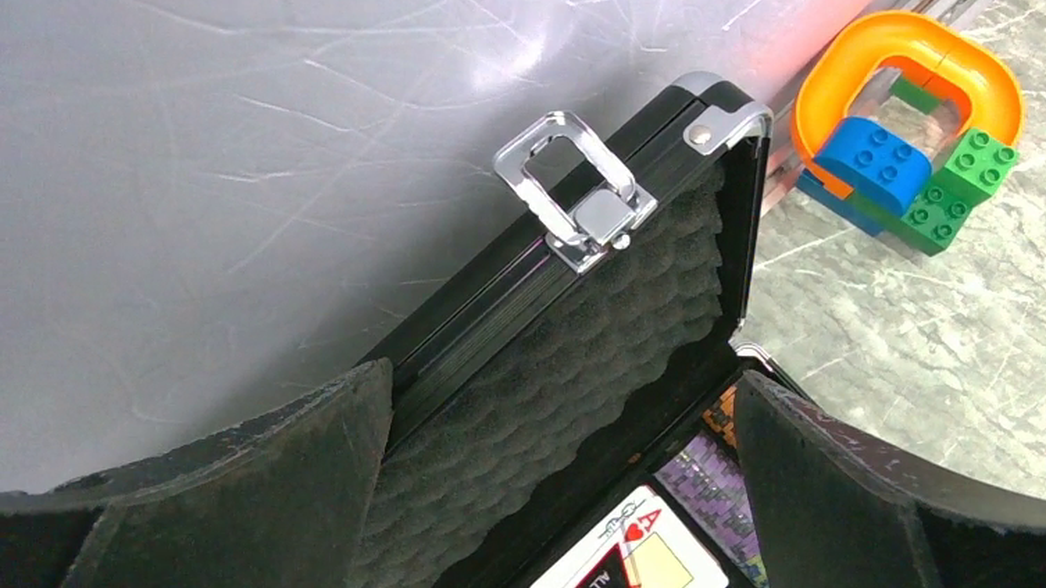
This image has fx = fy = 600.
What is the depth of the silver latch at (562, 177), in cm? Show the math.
Real size ≈ 3.9 cm
Edges: (522, 132), (624, 247)
Size in the image = √((624 − 522)² + (247 − 132)²) = 154 px
Distance from the camera = focal length × real size / size in the image = 600 × 3.9 / 154 = 15.2 cm
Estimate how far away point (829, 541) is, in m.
0.090
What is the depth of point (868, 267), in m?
0.392
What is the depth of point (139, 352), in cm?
12.8
